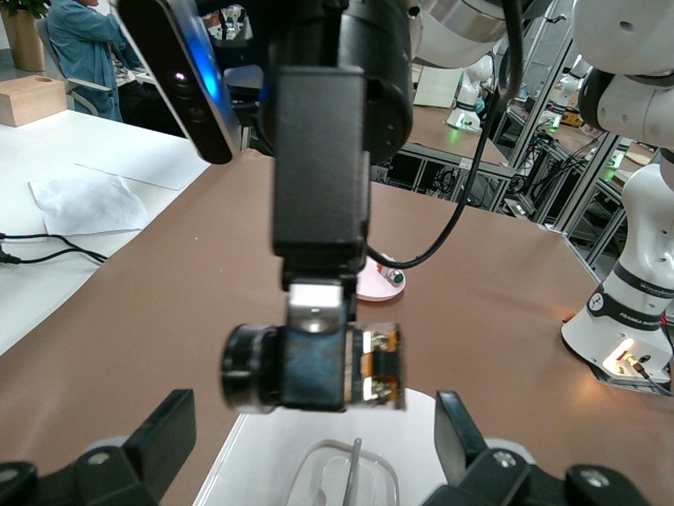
- the white box at [316, 464] along-axis offset from the gripper tips: 202 mm.
